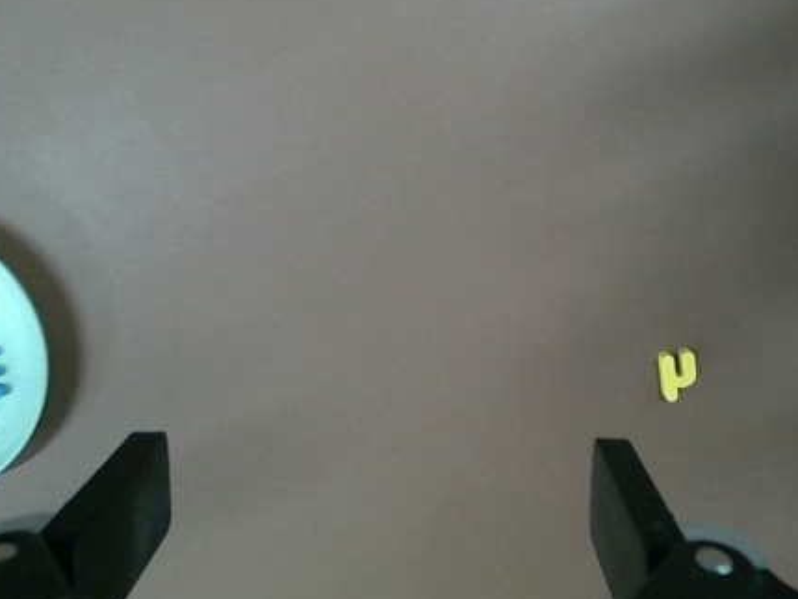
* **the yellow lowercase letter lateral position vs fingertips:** Right: 184 mm
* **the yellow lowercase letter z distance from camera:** 500 mm
